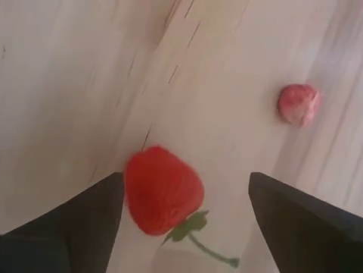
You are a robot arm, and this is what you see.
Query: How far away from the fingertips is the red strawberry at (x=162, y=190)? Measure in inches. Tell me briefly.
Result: Estimated at 0.5 inches.
